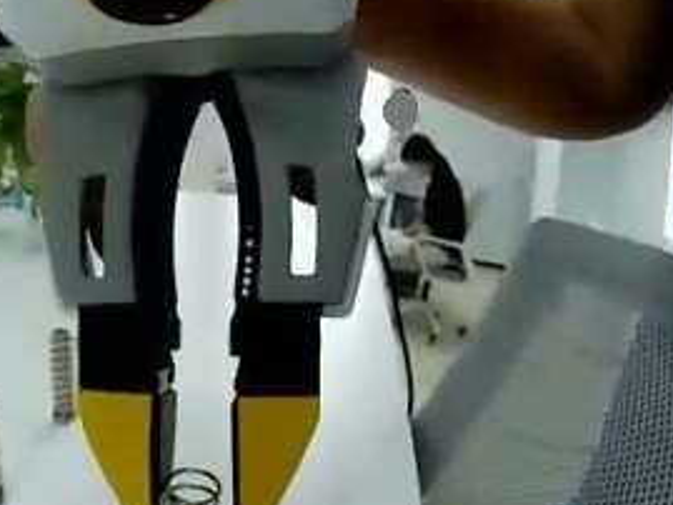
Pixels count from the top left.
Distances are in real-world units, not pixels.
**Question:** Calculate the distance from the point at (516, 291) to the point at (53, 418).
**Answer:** That's roughly 31.0 cm.

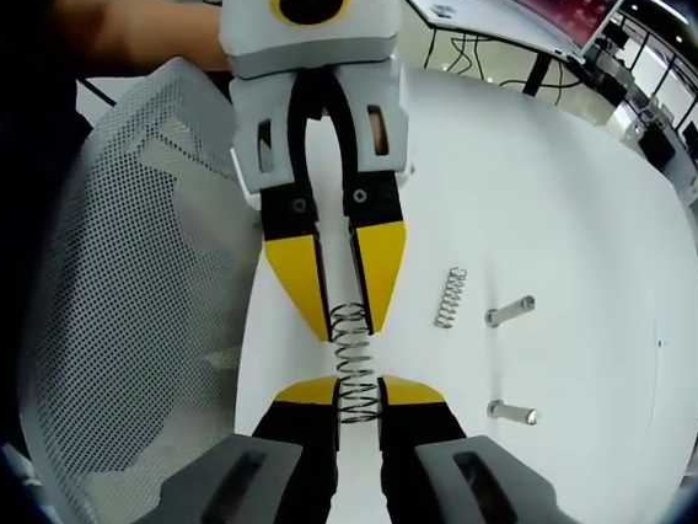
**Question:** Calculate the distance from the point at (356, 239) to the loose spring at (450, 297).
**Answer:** That's roughly 13.3 cm.

